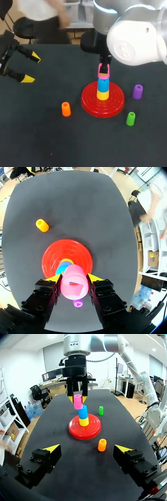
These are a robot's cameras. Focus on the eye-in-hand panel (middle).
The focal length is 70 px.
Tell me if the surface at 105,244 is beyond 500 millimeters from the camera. no
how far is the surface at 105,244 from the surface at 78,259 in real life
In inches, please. 4.7 inches
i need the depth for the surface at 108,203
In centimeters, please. 28.0 centimeters
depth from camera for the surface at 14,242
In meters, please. 0.202 meters
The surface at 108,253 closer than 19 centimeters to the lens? no
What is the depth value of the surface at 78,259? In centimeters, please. 22.8 centimeters
